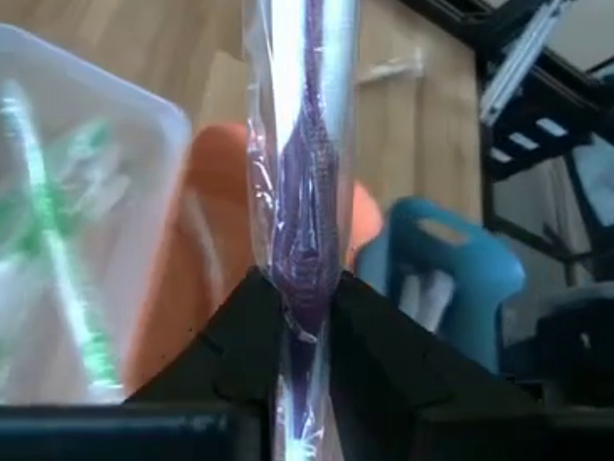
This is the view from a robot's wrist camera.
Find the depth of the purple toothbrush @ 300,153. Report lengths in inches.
3.5 in
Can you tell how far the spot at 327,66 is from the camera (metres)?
0.088 m
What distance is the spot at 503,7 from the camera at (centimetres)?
62.9 cm
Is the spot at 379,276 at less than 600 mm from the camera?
yes
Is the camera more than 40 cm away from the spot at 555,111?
yes
